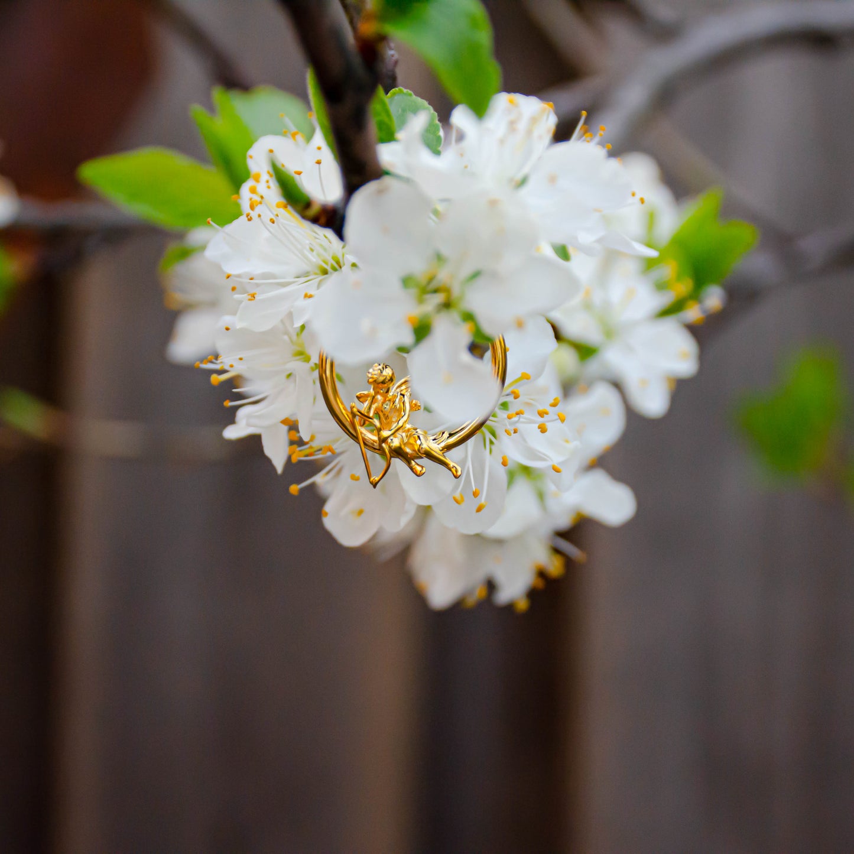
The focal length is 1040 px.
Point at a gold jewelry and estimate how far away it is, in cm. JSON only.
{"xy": [395, 414], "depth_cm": 10.0}
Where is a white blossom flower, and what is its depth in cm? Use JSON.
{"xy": [525, 169], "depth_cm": 9.5}
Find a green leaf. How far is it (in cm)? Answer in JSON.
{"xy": [162, 187], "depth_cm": 11.9}
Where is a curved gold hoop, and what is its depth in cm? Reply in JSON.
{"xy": [374, 438], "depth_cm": 9.9}
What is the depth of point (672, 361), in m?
0.14
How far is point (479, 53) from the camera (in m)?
0.09
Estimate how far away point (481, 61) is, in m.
0.09
